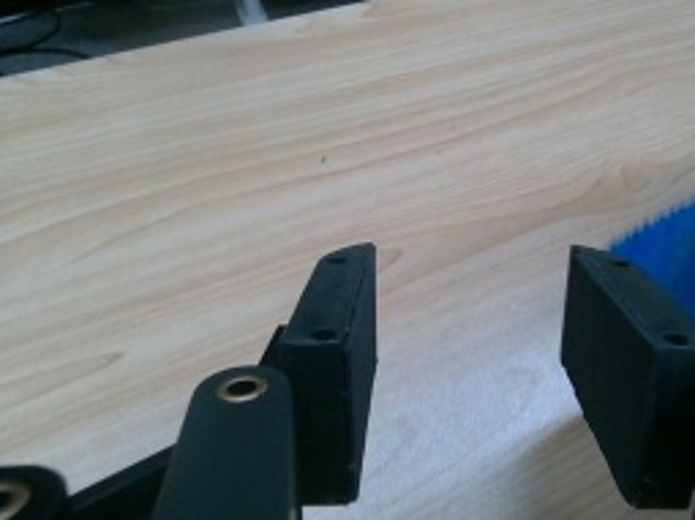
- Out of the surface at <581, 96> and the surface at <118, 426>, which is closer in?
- the surface at <118, 426>
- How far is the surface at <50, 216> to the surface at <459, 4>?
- 23.5 centimetres
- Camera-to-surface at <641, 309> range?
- 7.8 centimetres
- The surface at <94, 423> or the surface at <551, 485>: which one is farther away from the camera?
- the surface at <94, 423>
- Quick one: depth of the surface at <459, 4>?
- 32.8 centimetres
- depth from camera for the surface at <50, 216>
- 23.9 centimetres
